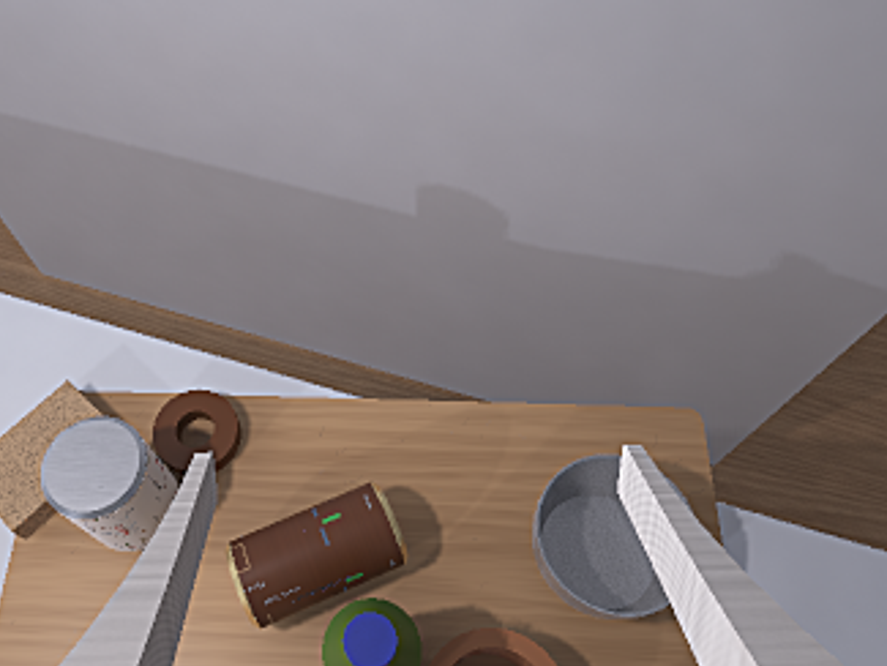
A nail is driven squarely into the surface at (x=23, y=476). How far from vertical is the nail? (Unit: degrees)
0

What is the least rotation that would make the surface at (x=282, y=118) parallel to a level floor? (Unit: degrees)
90

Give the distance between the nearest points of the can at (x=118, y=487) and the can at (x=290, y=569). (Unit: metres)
0.056

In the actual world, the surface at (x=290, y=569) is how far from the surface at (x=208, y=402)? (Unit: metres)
0.172

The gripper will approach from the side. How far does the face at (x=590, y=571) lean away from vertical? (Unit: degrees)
90

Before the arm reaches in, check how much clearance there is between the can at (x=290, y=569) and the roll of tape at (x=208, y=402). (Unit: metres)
0.070

